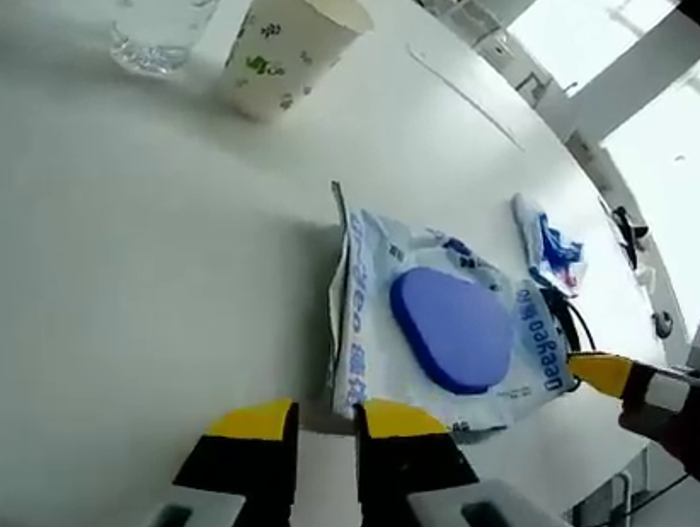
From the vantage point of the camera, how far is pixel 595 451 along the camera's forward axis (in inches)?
11.22

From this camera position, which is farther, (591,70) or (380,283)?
(591,70)

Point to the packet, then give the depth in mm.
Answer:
[445, 331], 190 mm

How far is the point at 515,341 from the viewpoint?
0.774ft

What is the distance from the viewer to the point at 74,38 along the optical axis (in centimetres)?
13.5

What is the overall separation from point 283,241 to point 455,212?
17.5 cm

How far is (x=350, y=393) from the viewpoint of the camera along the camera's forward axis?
0.140 metres

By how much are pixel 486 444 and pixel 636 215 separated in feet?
9.229

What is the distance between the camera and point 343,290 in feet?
0.540

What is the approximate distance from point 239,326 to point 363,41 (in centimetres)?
38.1

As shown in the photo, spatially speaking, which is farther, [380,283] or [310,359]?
[380,283]

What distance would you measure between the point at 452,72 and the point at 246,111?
508 millimetres

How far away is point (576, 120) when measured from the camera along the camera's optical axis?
1.503m

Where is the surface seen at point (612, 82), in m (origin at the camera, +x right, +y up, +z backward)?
(2.432, 1.576, -2.306)

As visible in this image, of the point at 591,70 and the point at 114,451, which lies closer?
the point at 114,451

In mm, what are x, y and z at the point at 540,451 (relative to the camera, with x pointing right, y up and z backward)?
(150, -147, -223)

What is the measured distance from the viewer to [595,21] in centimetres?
255.2

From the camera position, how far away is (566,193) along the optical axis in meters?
0.703
